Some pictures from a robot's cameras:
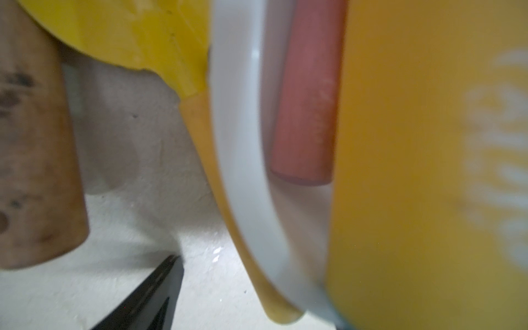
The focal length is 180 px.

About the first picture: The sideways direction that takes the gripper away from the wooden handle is right.
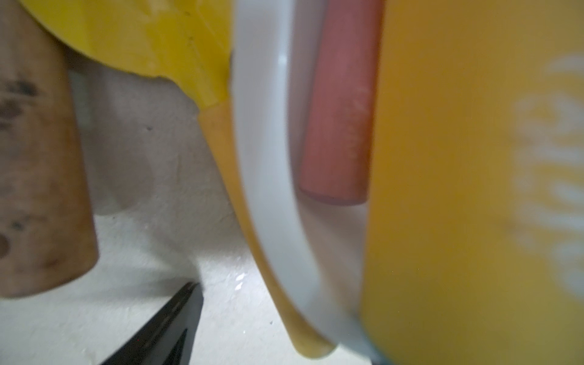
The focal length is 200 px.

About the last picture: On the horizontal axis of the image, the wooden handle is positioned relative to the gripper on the left.
